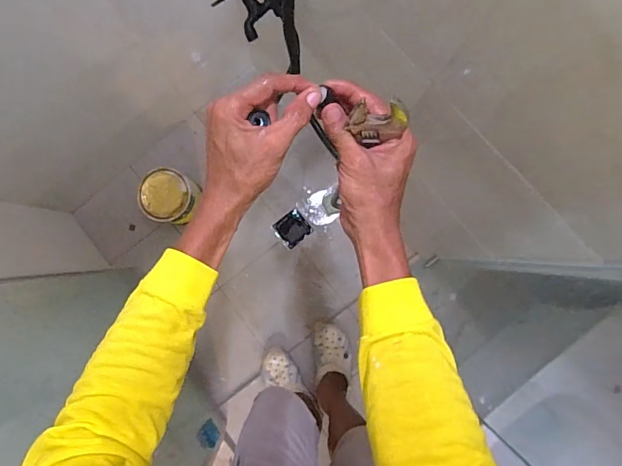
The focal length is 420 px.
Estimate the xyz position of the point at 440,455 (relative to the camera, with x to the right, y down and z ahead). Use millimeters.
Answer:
(98, 176, 364)

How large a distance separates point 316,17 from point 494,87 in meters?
0.392

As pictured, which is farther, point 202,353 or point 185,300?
point 202,353

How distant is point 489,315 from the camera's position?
4.139 feet

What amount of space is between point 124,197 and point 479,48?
114.3cm

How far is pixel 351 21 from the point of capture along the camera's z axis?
652mm

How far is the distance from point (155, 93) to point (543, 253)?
98.1 centimetres

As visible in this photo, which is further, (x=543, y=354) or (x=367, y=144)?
(x=543, y=354)

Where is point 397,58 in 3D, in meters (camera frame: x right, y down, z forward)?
(0.121, -0.256, 0.620)

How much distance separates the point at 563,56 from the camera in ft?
1.281

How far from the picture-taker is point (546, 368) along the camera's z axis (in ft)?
3.750

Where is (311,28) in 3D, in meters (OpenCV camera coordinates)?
(-0.003, -0.392, 0.786)

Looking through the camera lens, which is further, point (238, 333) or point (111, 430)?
point (238, 333)

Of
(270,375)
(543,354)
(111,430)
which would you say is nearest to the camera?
(111,430)

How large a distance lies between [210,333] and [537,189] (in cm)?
104.0

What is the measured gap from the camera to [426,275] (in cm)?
137.6

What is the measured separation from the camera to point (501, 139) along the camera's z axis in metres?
0.564

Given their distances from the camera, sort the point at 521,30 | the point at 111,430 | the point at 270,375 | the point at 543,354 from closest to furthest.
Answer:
the point at 111,430
the point at 521,30
the point at 543,354
the point at 270,375

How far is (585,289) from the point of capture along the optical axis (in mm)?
1074

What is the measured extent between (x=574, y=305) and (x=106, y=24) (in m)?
1.236

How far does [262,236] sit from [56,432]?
1037 millimetres

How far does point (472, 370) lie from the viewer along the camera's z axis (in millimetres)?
1278

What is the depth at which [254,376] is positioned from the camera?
1.323 meters
